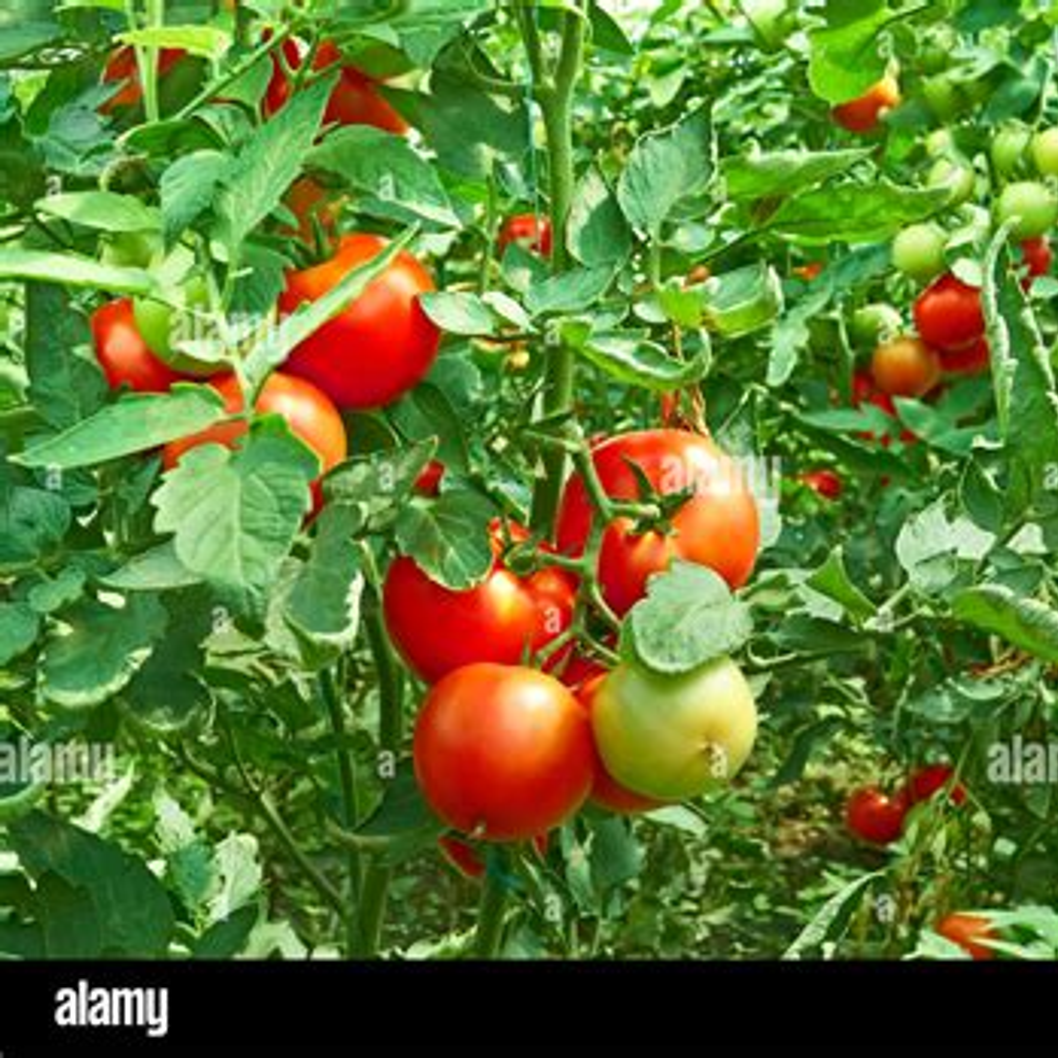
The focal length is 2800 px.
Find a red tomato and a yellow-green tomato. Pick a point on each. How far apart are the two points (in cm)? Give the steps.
Red tomato: pixel (691, 524), depth ≈ 123.8 cm
Yellow-green tomato: pixel (676, 728), depth ≈ 118.3 cm
Gap in the image plane ≈ 8.6 cm
Depth gap = 123.8 − 118.3 = 5.5 cm
Straight-line distance = √(gap in the image plane² + depth gap²) = √(8.6² + 5.5²) = 10.2 cm
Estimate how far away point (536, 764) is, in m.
1.21
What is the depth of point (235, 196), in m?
1.13
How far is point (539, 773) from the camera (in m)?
1.22
